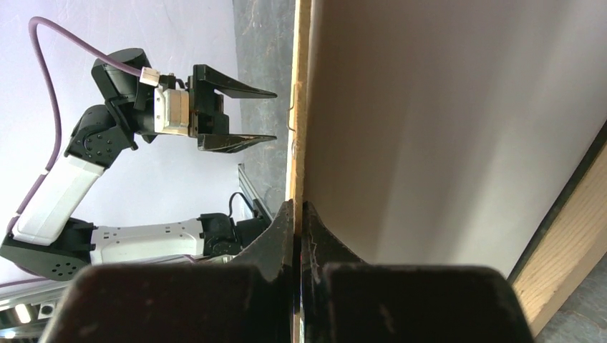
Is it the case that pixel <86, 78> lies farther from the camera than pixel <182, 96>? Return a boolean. true
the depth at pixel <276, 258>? 3.1 in
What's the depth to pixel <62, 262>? 19.7 in
